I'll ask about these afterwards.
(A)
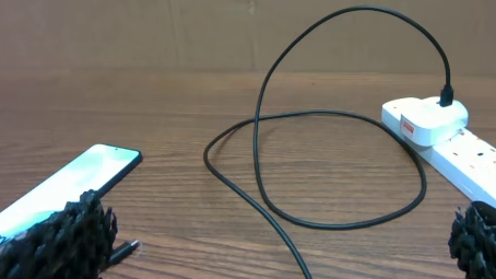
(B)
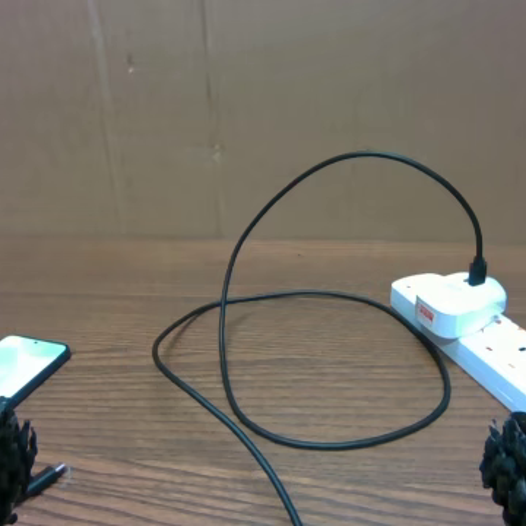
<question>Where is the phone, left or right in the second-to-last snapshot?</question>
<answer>Left.</answer>
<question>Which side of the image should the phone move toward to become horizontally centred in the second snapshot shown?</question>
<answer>Right.</answer>
